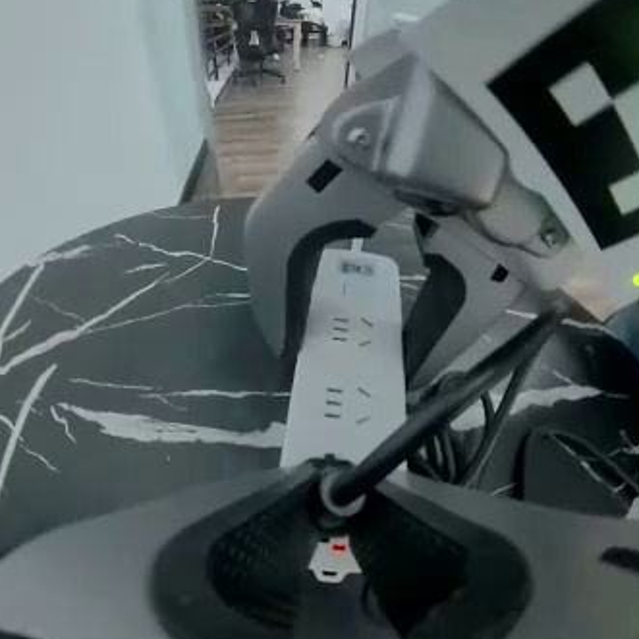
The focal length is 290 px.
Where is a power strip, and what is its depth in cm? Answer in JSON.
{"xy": [348, 398], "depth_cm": 13.1}
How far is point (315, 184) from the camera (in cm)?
10.3
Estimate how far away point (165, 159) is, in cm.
108.3
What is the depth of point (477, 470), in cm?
11.7
